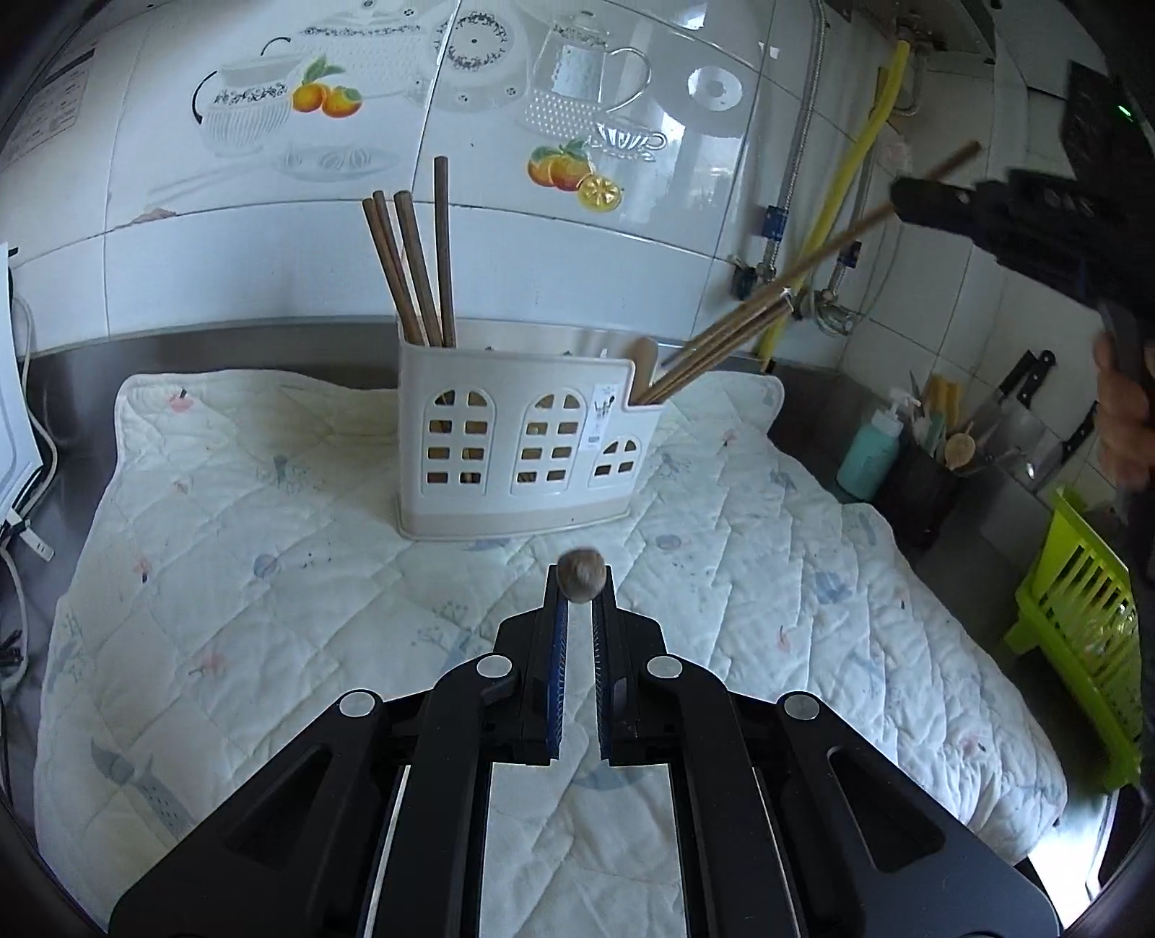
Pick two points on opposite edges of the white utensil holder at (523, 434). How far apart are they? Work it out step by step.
Actual span: about 15.5 cm
Opposite edges: (530, 324), (530, 532)
Span in pixels = 532 - 324 = 208 px
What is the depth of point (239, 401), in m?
0.308
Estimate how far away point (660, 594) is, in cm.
30.7
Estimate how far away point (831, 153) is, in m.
0.414
